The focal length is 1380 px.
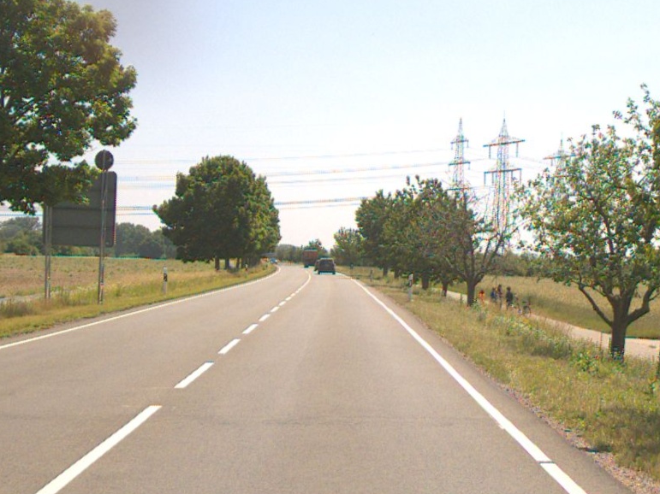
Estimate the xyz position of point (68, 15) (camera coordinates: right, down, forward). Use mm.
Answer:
(-6908, -5804, 36659)

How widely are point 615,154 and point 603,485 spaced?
62.9ft

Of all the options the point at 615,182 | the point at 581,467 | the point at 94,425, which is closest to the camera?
the point at 581,467

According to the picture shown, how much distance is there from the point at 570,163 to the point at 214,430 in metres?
16.2

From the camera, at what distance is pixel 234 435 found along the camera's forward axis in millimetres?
12043

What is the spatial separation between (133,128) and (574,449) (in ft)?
90.0

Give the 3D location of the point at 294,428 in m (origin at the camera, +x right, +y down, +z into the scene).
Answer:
(-0.32, 1.58, 12.55)

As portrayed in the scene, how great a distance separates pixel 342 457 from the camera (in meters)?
10.8

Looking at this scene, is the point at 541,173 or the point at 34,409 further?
the point at 541,173

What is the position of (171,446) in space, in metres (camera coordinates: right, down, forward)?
(-1.29, 1.56, 11.32)

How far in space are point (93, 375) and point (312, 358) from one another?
14.3ft

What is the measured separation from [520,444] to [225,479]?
9.95ft

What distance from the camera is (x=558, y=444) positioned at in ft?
37.7

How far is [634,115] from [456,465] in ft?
61.3

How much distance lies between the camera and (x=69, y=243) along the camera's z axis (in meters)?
43.4

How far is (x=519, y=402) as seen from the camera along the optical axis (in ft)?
49.4

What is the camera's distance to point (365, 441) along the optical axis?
11641 mm

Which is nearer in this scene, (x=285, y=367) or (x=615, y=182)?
(x=285, y=367)

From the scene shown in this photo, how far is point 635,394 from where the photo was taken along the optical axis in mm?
17362

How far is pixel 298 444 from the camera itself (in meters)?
11.5

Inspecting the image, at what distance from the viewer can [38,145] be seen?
36228mm

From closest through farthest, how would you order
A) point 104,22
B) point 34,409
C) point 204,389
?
point 34,409 < point 204,389 < point 104,22

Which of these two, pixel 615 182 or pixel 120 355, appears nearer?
pixel 120 355
